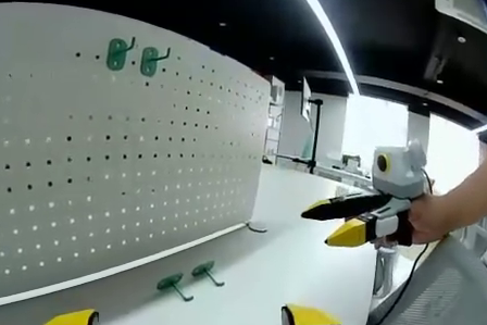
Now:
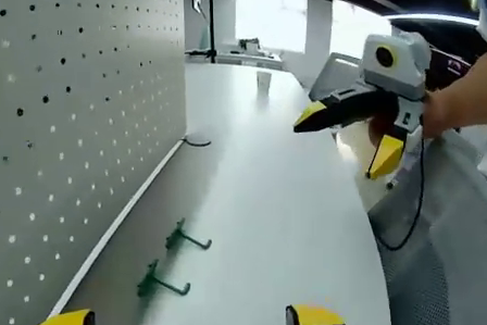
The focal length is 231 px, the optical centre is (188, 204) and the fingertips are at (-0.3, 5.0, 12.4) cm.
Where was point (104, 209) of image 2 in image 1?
[155, 240]
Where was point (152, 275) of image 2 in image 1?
[173, 283]
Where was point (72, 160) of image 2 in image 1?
[142, 199]
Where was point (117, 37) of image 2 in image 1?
[207, 133]
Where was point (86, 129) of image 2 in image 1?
[162, 185]
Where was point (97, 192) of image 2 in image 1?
[152, 227]
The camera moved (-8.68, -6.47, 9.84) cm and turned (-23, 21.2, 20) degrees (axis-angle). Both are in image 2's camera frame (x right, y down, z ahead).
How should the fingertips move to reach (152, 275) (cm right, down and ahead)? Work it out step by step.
Match in image 1: (173, 283)
Lens distortion: small
Corrected for the turn = (173, 283) rotated by (23, -21.2, -20) degrees = (99, 206)
Disparity in y = 206 - 275 = -69 px
Pixels from centre = 206 - 204 = 2 px
Depth = (focal length * move down - pixels from centre * move ahead) / disparity = (231 * (-6.47) - 2 * 9.84) / (-69) = (-1494.57 - 19.68) / (-69) = -1514.25 / (-69) = 21.9 cm
Right of the camera ~ -3.6 cm
Down from the camera ~ 7.0 cm
Offset = (right, down, depth) - fingertips = (-3.6, 7.0, 21.9) - (-0.3, 5.0, 12.4) = (-3.3, 2.0, 9.5) cm
Would closing now pinch that exact spot? no
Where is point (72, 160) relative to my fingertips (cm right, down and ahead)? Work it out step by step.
Match in image 1: (142, 199)
Lens distortion: too large to triangulate
Estimated depth ~ 18.6 cm
Right of the camera ~ -10.5 cm
Down from the camera ~ -4.0 cm
Offset = (right, down, depth) - fingertips = (-10.5, -4.0, 18.6) - (-0.3, 5.0, 12.4) = (-10.2, -9.0, 6.2) cm
Would closing now pinch that exact spot? no
